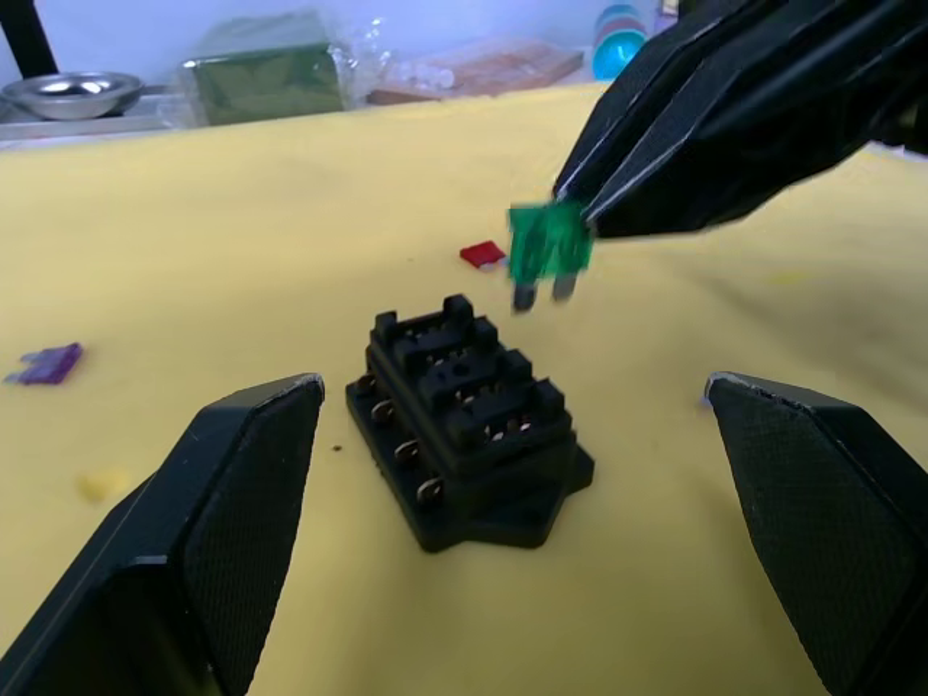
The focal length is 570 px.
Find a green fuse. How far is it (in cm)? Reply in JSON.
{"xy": [553, 239], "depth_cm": 9.4}
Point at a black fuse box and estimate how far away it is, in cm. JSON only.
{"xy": [471, 438], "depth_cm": 13.5}
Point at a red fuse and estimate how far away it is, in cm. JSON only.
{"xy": [485, 254], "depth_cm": 26.5}
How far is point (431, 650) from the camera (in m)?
0.121
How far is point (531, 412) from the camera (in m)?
0.146
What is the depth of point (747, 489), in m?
0.089
